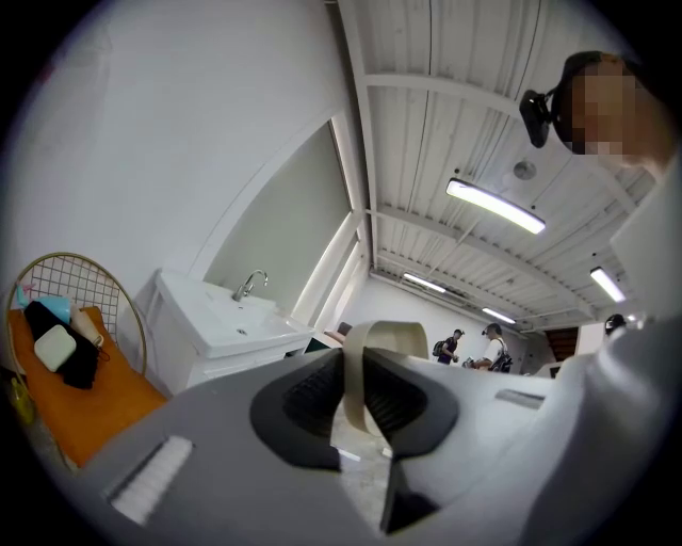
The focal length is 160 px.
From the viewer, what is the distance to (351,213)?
8.626ft

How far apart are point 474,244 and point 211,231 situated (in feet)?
9.947

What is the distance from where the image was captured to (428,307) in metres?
4.352

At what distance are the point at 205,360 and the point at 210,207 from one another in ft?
2.253

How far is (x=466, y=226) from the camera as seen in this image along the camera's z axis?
2.070 m

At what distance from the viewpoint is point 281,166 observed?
1.068m

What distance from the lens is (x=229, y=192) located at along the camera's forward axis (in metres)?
0.689

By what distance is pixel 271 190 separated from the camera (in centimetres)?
108.9

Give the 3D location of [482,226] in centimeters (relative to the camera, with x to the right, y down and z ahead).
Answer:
(202.7, -64.4, 187.3)

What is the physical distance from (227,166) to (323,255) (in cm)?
180.7

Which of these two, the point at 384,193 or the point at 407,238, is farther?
the point at 407,238

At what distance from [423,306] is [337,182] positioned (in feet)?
13.481

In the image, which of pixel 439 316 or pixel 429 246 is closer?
pixel 429 246

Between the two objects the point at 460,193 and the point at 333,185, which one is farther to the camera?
the point at 333,185

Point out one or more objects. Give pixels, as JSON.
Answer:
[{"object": "dish", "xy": [385, 338]}]

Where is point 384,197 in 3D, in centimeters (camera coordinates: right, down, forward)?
(66.7, -119.4, 245.7)

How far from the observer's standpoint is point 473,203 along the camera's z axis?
1.313 meters

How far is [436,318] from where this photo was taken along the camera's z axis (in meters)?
4.234
